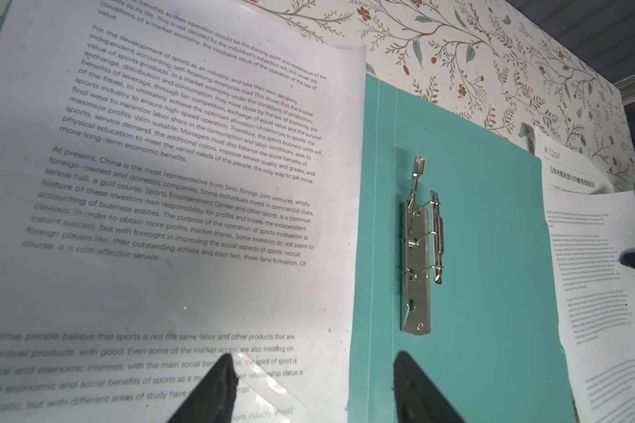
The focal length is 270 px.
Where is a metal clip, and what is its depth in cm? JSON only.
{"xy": [416, 307], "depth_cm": 20.6}
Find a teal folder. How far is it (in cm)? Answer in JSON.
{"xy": [490, 355], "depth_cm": 23.6}
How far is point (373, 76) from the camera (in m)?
0.242
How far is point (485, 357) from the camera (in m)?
0.233
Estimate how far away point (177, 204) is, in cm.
15.2
